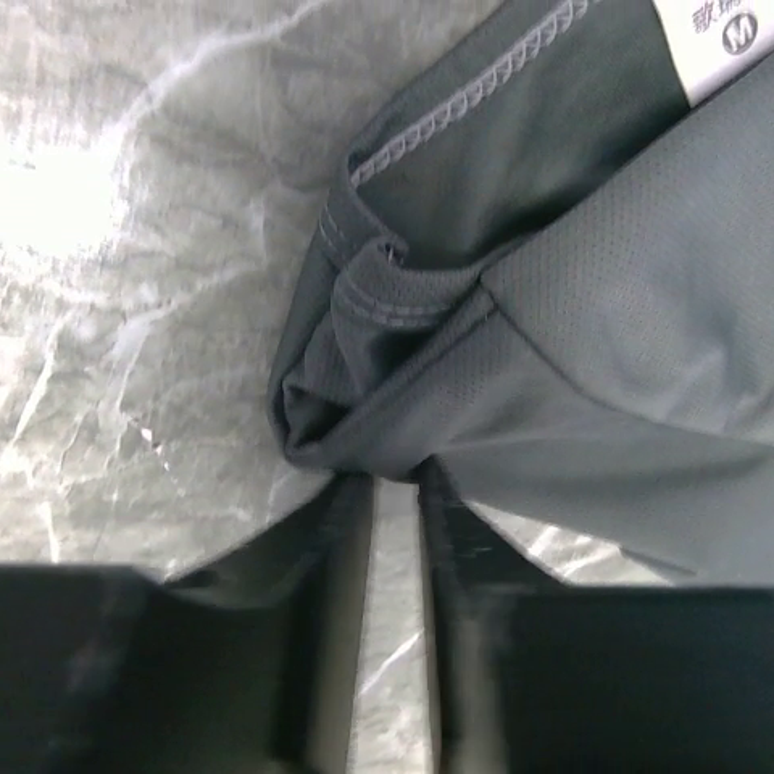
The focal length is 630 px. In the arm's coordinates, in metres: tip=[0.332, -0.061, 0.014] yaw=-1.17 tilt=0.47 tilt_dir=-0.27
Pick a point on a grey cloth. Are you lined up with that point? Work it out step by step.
Grey cloth: at (645, 313)
Spot straight below the gripper: (395, 466)
Offset right in the image ≈ 0.047 m
Offset up in the image ≈ 0.041 m
Image right, in the arm's axes = (cos(yaw), sin(yaw)) = (cos(-1.17), sin(-1.17)) = (0.390, -0.921)
Image up, in the arm's axes = (-sin(yaw), cos(yaw)) = (0.921, 0.390)
Move = offset right × image right + offset up × image up = 0.047 × (0.390, -0.921) + 0.041 × (0.921, 0.390) = (0.056, -0.027) m
Target = tip + move = (0.332, -0.061) + (0.056, -0.027) = (0.388, -0.088) m
Distance to move = √(0.056² + (-0.027)²) = 0.062 m
Lined up (within 0.02 m)? 0.062 ≥ 0.02, so no
